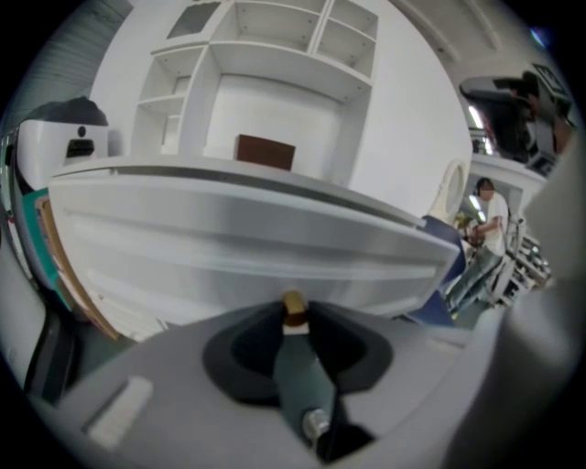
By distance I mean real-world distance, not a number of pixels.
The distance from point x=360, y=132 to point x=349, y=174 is 7.4 in.
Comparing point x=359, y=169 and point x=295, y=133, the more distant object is point x=295, y=133.
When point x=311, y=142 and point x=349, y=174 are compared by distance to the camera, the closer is point x=349, y=174.
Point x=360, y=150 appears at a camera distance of 18.6 in.
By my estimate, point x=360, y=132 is 18.0 in from the camera.
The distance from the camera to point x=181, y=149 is 14.8 in.
